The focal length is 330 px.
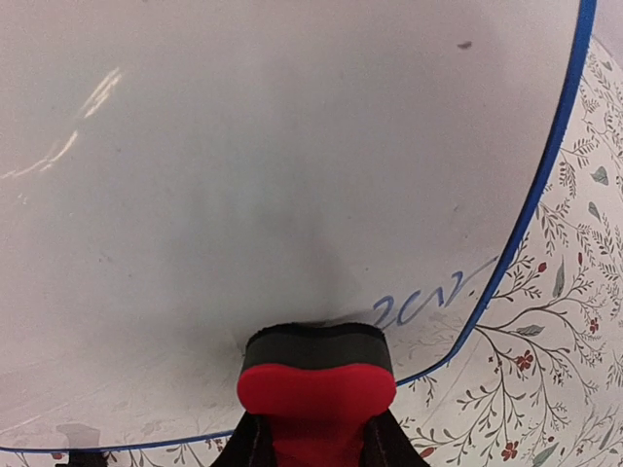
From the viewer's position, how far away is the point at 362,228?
67mm

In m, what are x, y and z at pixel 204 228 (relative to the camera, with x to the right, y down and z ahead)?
(-0.019, -0.001, 0.057)

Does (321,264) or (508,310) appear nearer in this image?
(321,264)

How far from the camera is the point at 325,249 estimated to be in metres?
0.07

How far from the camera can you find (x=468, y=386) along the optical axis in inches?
7.20

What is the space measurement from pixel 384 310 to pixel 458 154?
0.159 ft

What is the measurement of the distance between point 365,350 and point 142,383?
70mm

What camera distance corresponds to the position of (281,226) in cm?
6.1

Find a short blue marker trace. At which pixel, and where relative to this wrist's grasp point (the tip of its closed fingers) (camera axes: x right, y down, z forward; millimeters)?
(424, 304), offset (33, -30, 3)

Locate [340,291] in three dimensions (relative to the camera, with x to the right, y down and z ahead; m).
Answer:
(0.006, 0.014, 0.078)

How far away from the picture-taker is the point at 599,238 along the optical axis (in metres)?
0.21

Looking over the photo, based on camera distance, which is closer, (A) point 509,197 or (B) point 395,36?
(B) point 395,36

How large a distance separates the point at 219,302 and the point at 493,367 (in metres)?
0.20

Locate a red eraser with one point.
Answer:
[317,386]

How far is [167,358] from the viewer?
0.08 meters

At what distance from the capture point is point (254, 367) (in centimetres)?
6.9

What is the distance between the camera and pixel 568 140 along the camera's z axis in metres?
0.22

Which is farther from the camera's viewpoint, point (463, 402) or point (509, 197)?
point (463, 402)

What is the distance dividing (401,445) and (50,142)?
3.48 inches
